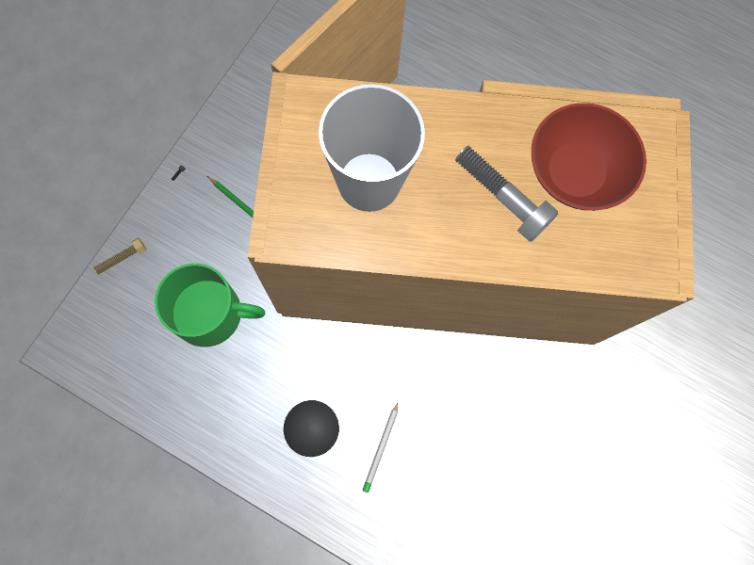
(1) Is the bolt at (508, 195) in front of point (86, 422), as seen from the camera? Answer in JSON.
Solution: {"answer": true}
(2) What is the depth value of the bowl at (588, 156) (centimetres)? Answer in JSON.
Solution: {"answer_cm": 67.5}
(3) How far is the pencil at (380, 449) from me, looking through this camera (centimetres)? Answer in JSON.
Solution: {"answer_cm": 85.0}
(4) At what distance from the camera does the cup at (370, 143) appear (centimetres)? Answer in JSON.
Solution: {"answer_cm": 65.1}
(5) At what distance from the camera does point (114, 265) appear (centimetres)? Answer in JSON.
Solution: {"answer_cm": 89.6}
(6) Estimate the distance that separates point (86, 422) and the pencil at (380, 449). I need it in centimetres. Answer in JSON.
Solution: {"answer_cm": 114.3}
